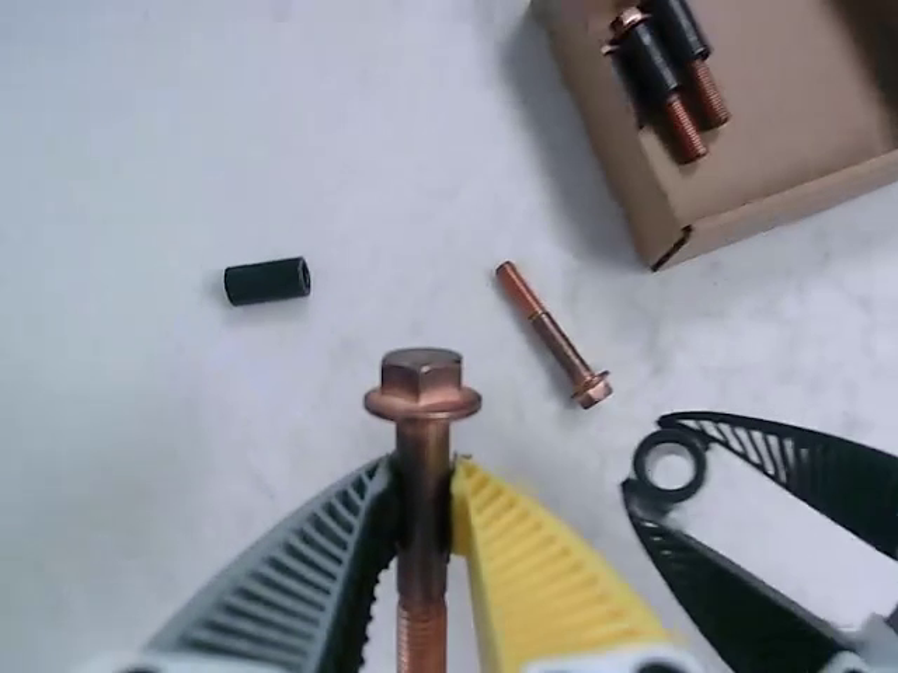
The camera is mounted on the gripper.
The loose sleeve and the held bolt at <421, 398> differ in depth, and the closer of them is the held bolt.
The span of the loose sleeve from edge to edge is 0.017m.
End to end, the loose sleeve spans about 0.035m.
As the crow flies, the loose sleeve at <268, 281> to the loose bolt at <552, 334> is 0.122m.
